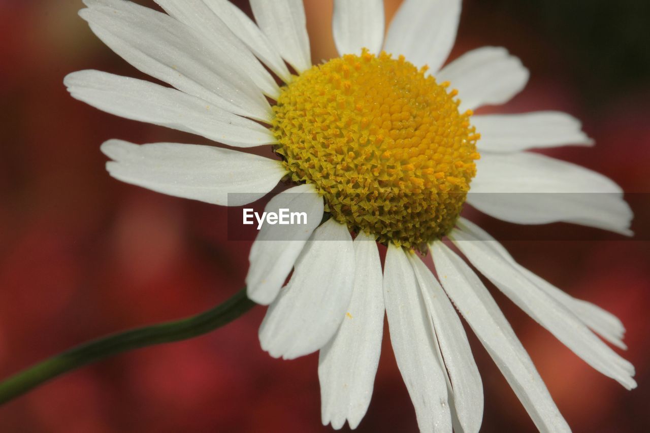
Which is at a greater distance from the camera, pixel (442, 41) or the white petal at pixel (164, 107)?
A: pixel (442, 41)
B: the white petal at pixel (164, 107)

A

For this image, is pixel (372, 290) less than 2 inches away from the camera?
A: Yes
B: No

B

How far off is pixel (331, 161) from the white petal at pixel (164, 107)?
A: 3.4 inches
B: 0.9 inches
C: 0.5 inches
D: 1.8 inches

C

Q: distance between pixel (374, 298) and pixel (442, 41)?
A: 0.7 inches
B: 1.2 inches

B

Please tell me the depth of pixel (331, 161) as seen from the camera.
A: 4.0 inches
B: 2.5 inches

B

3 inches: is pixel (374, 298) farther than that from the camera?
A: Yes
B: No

B

